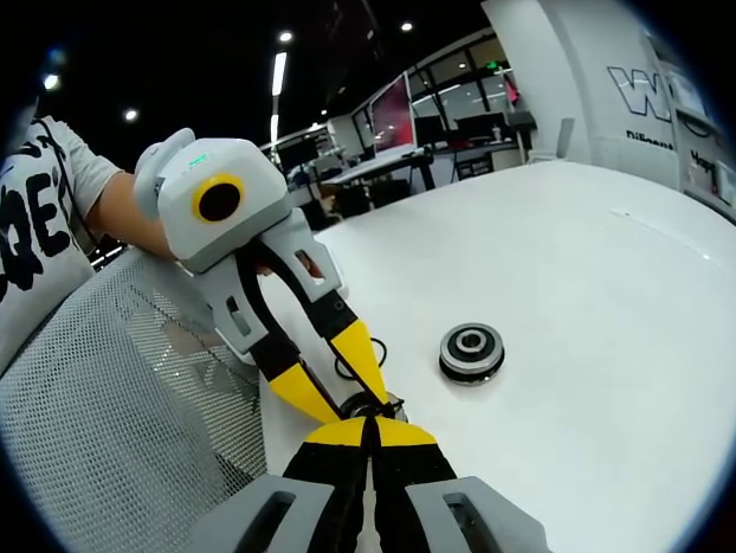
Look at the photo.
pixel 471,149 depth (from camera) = 165 centimetres
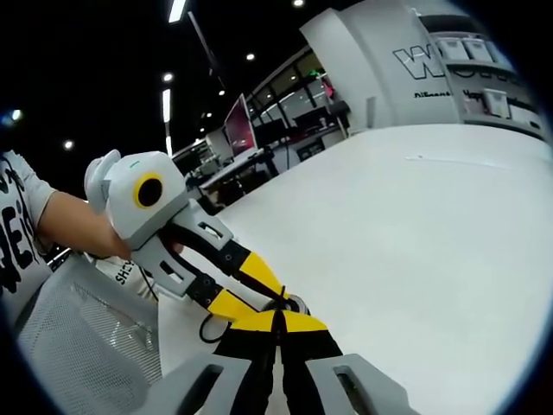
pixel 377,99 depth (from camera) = 144 centimetres
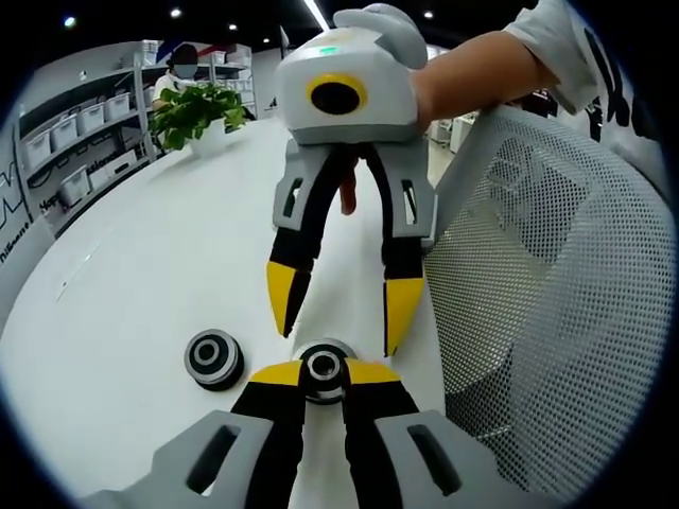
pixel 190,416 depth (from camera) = 10 centimetres
